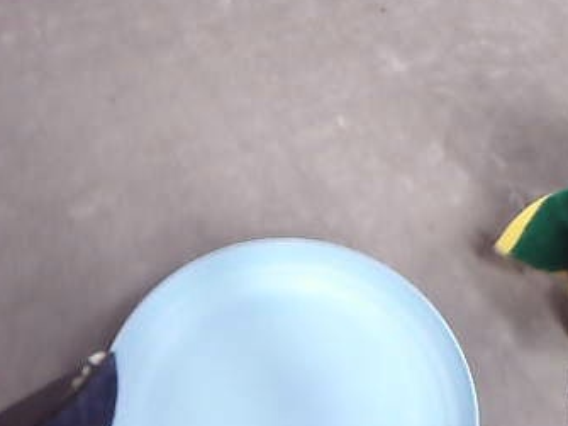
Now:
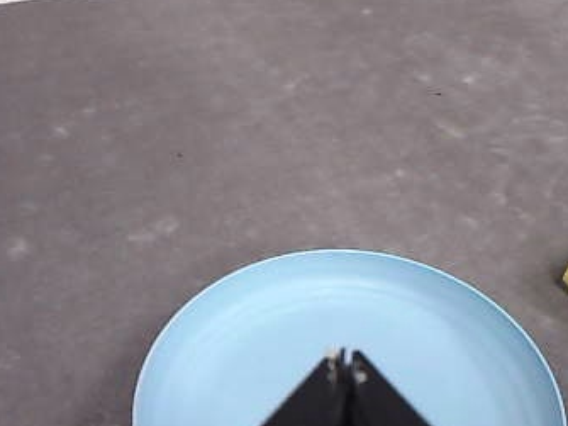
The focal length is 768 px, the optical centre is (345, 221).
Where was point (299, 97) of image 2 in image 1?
[236, 16]
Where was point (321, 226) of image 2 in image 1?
[261, 191]
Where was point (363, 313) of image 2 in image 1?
[303, 301]
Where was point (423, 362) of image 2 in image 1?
[356, 354]
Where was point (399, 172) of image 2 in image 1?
[339, 118]
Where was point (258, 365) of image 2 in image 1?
[205, 364]
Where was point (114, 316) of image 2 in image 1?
[62, 309]
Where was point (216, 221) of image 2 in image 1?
[156, 187]
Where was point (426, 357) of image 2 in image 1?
[360, 348]
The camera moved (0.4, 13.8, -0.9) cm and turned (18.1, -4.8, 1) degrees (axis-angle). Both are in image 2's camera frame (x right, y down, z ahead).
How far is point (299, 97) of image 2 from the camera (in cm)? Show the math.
Match in image 1: (236, 16)
Lens distortion: small
With the camera's turn undone = (236, 16) rotated by (-18.1, 4.8, -1) degrees = (303, 265)
Shift in y = 265 − 97 = 168 px
Pixels from centre = 265 − 221 = 44 px
Depth = (focal length × move down − pixels from centre × move ahead) ÷ shift = (768 × 13.8 − 44 × (-0.9)) ÷ 168 = (10598.4 − (-39.6)) ÷ 168 = 10638 ÷ 168 = 63.3 cm
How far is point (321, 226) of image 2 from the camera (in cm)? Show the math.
Match in image 1: (261, 191)
Lens distortion: small
With the camera's turn undone = (261, 191) rotated by (-18.1, 4.8, -1) degrees = (326, 440)
Shift in y = 440 − 226 = 214 px
Pixels from centre = 440 − 221 = 219 px
Depth = (focal length × move down − pixels from centre × move ahead) ÷ shift = (768 × 13.8 − 219 × (-0.9)) ÷ 214 = (10598.4 − (-197.1)) ÷ 214 = 10795.5 ÷ 214 = 50.4 cm
